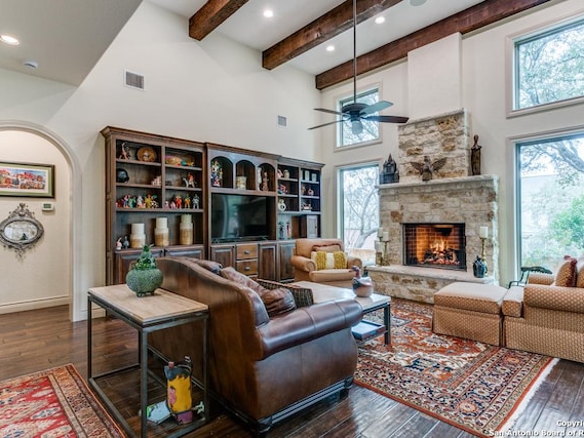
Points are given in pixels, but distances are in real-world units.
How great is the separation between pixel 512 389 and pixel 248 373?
209cm

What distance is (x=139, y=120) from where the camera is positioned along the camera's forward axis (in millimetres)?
5192

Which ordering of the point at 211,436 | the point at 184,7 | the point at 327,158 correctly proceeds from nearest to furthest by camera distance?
the point at 211,436
the point at 184,7
the point at 327,158

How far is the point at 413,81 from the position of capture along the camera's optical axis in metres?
6.18

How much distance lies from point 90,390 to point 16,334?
6.90 feet

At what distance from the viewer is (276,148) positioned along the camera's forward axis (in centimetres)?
708

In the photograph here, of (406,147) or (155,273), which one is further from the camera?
(406,147)

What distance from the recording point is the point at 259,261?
623cm

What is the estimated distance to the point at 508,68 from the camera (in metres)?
5.27

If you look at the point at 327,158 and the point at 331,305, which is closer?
the point at 331,305

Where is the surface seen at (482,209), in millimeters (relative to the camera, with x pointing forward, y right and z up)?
(5268, 3026, 147)

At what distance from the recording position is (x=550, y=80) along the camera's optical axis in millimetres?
4977

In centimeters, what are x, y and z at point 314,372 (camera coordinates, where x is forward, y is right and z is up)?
(225, 15, -104)

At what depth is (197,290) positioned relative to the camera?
240 centimetres

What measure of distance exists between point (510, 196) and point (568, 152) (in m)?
0.93

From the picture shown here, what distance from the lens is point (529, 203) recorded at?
519 centimetres

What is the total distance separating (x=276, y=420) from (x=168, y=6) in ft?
19.9

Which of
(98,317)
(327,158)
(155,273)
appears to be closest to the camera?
(155,273)

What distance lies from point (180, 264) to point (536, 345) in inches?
134

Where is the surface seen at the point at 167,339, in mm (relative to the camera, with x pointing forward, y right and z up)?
(2947, -1098, -1062)

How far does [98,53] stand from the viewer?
146 inches

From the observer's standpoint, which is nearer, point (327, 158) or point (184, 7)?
point (184, 7)

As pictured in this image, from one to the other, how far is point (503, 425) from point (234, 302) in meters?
1.88
